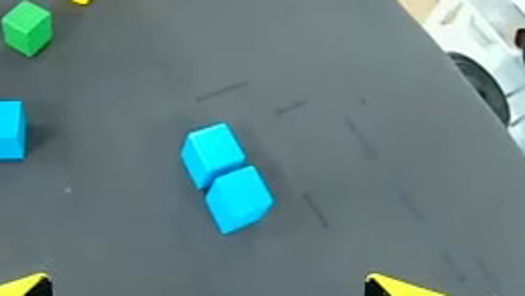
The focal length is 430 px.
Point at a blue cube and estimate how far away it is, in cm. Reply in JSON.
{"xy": [240, 197], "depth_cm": 26.8}
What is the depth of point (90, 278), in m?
0.24
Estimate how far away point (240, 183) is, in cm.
27.3
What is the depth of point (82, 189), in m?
0.28
